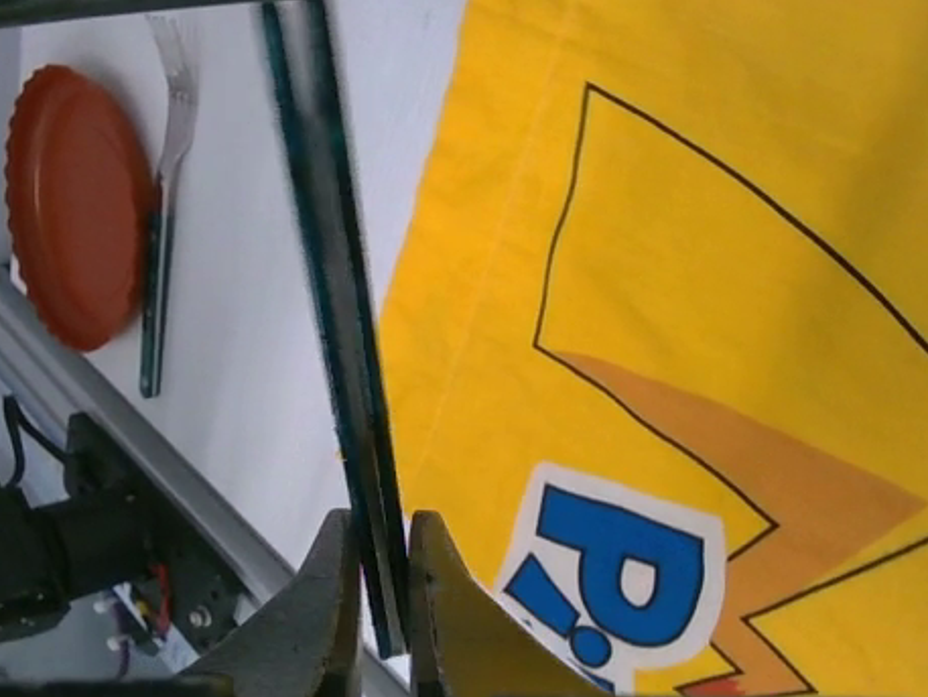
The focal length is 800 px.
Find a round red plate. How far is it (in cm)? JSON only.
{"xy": [80, 189], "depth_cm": 50.5}
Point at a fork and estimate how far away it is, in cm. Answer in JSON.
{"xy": [179, 78], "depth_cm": 40.8}
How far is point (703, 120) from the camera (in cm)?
23.7
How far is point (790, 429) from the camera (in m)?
0.236
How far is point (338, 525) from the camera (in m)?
0.134
